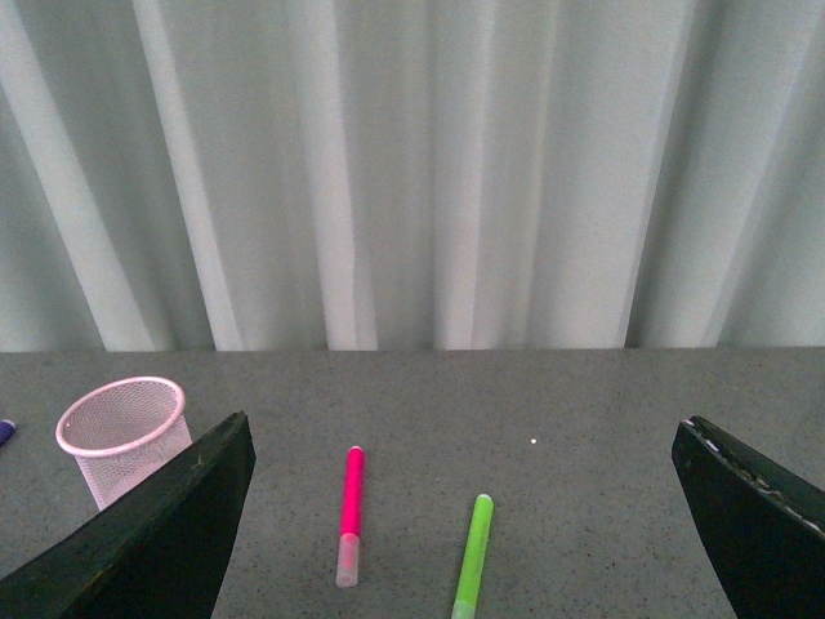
Which way in the onboard image, up or down, gets the tool pointing at the pink pen?

down

How far across, left or right, is the pink pen from the jaws? [inches] No need to be exact.

2 inches to the left

Which way is the green marker from the gripper, left or right?

right

Along the gripper's pointing direction, how far is the fingertip plane from the green marker? [inches] No need to be exact.

8 inches

In the camera on the hand, the green marker is how much up or down from the gripper center line? [inches] No need to be exact.

11 inches down

